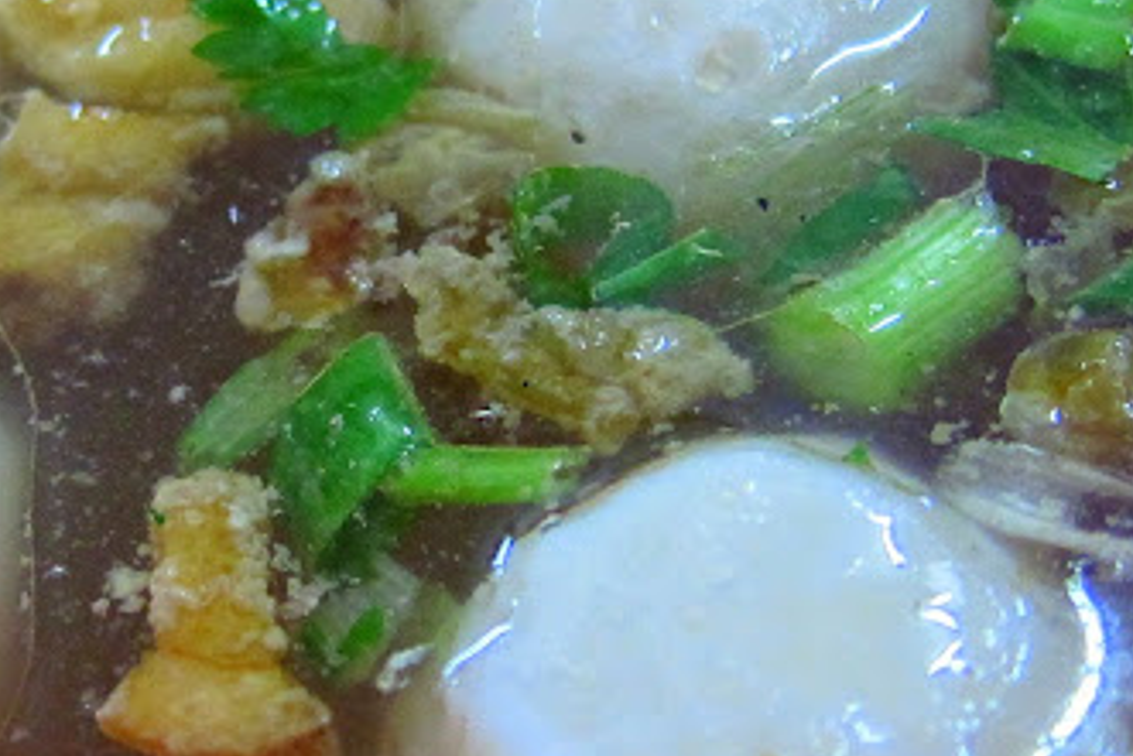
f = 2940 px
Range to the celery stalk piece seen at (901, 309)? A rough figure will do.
Close to 16 cm.

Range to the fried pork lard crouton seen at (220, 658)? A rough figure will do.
Close to 15 cm.

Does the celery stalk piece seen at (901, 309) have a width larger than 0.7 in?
no

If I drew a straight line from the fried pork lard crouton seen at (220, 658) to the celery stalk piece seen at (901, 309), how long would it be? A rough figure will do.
Looks like 4 cm.

